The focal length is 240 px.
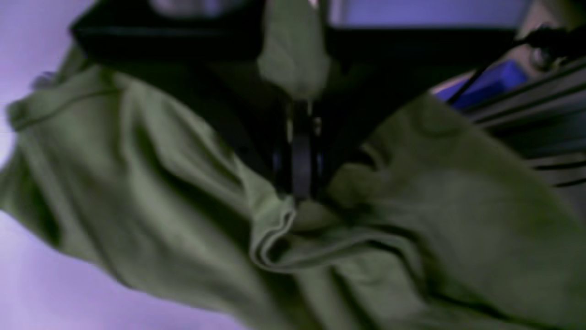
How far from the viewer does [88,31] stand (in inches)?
1.49
